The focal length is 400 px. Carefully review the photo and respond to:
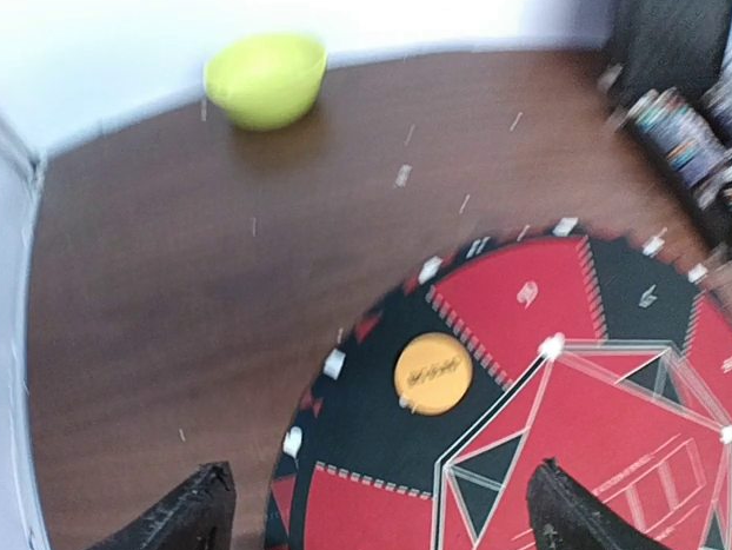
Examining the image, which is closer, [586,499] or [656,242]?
[586,499]

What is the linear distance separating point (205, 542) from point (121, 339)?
0.23 metres

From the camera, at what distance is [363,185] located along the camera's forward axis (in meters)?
0.31

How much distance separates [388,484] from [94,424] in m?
0.22

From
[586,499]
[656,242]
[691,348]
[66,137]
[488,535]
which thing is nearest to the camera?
[586,499]

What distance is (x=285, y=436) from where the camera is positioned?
23.5cm

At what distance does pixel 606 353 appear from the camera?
0.836 feet

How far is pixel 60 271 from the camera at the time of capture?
0.28 meters

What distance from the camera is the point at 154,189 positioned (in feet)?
1.03

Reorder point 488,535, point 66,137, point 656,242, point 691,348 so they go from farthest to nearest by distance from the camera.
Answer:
point 66,137 > point 656,242 > point 691,348 > point 488,535

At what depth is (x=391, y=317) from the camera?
26.6 centimetres

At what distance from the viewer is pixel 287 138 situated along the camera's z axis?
335 millimetres

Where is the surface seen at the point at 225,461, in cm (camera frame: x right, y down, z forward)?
(-9.3, 12.0, 22.8)

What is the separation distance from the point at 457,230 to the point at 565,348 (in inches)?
4.74

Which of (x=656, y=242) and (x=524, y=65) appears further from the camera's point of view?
(x=524, y=65)

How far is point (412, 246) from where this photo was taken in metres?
0.29

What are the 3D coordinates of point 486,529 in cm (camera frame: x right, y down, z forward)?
(7.6, 16.2, 20.9)

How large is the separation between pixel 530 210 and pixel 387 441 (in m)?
0.21

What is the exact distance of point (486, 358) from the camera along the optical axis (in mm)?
255

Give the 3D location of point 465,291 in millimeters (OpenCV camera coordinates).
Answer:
(70, 12, 274)

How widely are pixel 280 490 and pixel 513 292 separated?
21.0cm

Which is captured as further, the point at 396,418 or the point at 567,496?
the point at 396,418

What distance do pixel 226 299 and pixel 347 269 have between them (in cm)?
9.1
